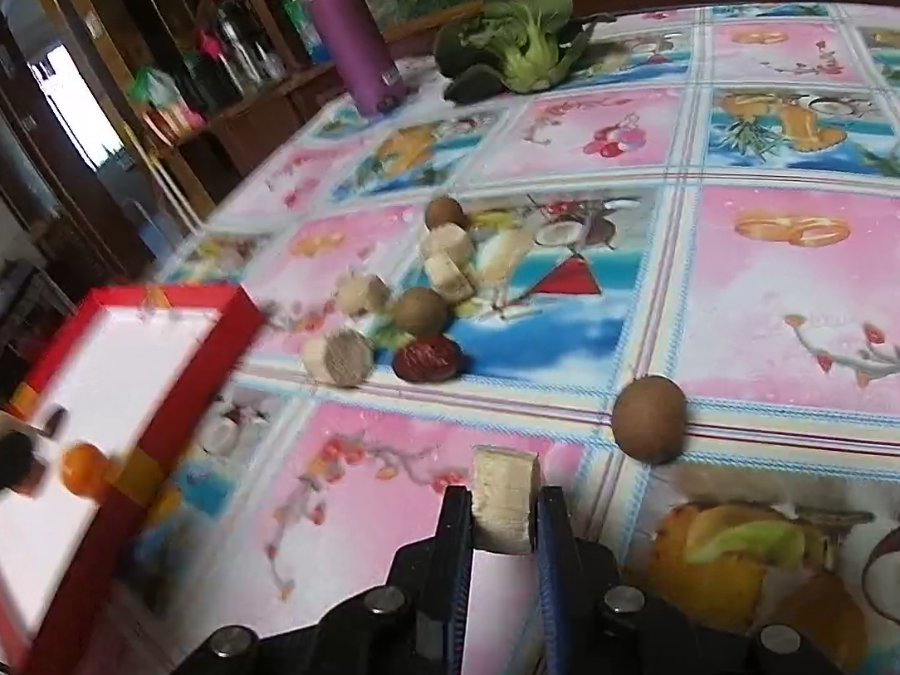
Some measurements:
<question>Suppose someone rolled the small pale chunk located at 504,498 directly at the brown ball located at 647,419. Would it head toward the left or right of the photo?</question>
<answer>Right</answer>
<question>Suppose a detector swapped the horizontal pixel positions of the brown ball located at 647,419 and the small pale chunk located at 504,498, with x growing rightward. Would the x-value it gives the small pale chunk located at 504,498 be too small or too large?</question>
<answer>Too large</answer>
